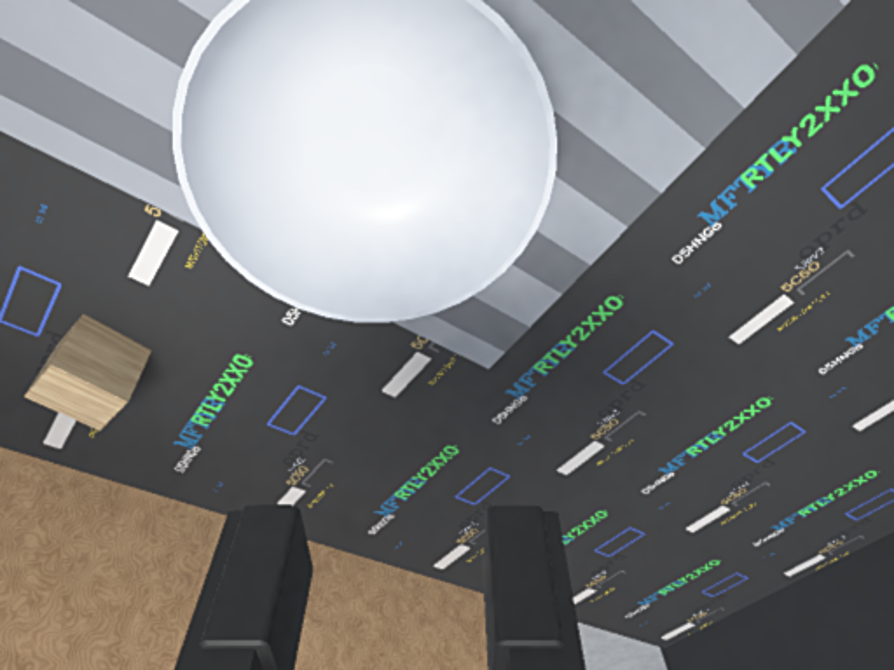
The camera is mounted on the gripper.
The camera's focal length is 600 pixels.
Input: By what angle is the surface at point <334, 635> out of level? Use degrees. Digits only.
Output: 90
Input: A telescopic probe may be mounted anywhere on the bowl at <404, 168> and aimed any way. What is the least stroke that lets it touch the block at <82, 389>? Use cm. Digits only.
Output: 11.9
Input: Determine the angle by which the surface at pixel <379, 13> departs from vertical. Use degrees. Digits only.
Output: 47
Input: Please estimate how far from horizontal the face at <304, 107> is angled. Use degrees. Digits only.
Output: 7
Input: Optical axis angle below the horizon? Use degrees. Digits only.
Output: 50
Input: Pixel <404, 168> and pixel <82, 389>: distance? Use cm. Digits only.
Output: 20.8
